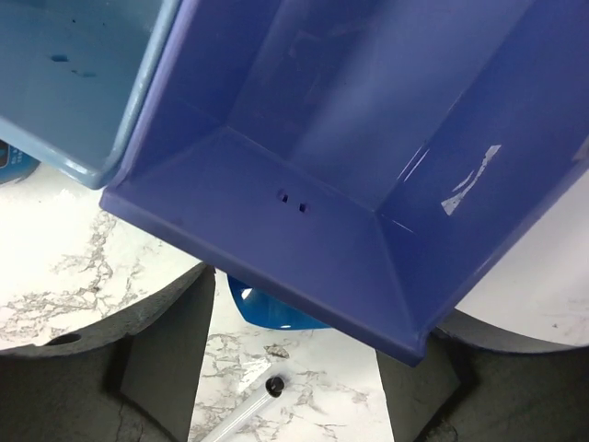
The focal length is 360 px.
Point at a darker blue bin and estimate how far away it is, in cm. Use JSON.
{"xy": [351, 154], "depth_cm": 13.6}
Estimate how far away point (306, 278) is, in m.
0.082
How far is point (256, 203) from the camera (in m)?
0.099
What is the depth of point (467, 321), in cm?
8.5
